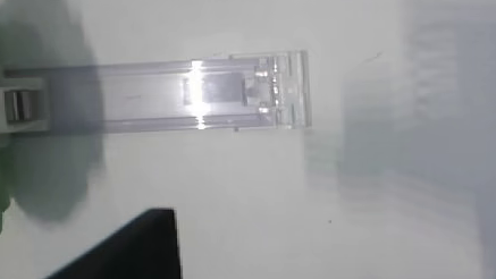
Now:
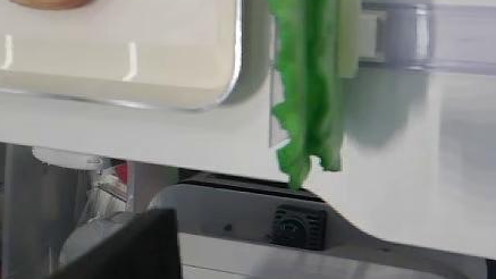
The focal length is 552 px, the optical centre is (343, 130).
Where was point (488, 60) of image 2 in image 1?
[160, 117]
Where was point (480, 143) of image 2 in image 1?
[167, 200]
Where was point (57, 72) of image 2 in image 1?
out of view
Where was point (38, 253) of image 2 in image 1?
out of view
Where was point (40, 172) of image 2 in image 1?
out of view
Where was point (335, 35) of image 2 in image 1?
out of view
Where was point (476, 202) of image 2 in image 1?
hidden
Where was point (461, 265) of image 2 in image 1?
out of view
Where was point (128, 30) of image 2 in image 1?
out of view
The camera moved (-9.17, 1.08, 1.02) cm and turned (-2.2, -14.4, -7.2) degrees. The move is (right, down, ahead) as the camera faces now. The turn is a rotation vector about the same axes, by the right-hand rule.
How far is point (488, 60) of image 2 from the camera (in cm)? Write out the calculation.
In image 1: (160, 117)
Lens distortion: small
Without the rotation = (160, 117) rotated by (2.2, 14.4, 7.2) degrees = (309, 84)
Disparity in x = 309 - 488 = -179 px
Pixels from centre = 309 - 343 = -34 px
Depth = (focal length × move right - pixels from centre × move ahead) / disparity = (552 × (-9.17) - (-34) × 1.02) / (-179) = (-5061.84 - (-34.68)) / (-179) = -5027.16 / (-179) = 28.1 cm
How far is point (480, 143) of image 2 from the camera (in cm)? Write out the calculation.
In image 1: (167, 200)
Lens distortion: small
Without the rotation = (167, 200) rotated by (2.2, 14.4, 7.2) degrees = (306, 163)
Disparity in x = 306 - 480 = -174 px
Pixels from centre = 306 - 343 = -37 px
Depth = (focal length × move right - pixels from centre × move ahead) / disparity = (552 × (-9.17) - (-37) × 1.02) / (-174) = (-5061.84 - (-37.74)) / (-174) = -5024.1 / (-174) = 28.9 cm
